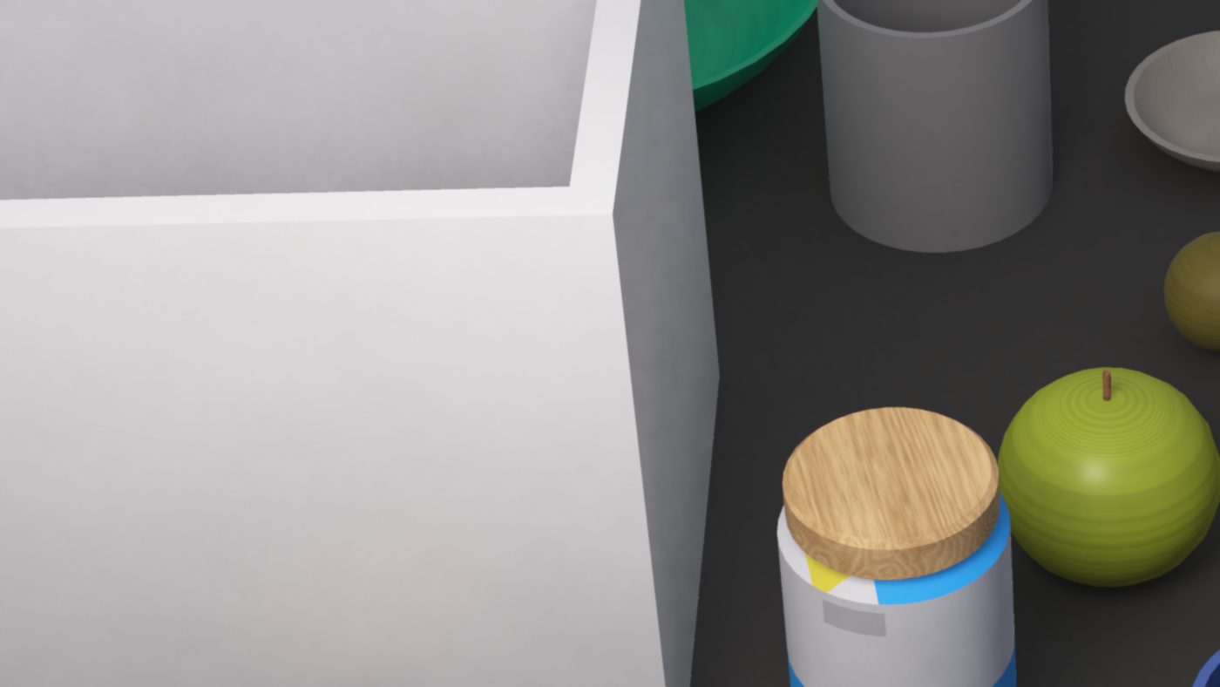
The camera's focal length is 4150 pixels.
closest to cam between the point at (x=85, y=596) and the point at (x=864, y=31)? The point at (x=85, y=596).
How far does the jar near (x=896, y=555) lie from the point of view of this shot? 3.7 ft.
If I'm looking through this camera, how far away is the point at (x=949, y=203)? 4.6 ft.
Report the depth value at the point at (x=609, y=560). 3.8 ft.
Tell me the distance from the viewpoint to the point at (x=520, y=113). 4.3 ft.
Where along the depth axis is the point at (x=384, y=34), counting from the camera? 4.2 ft.
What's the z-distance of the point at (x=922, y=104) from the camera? 4.5 ft.
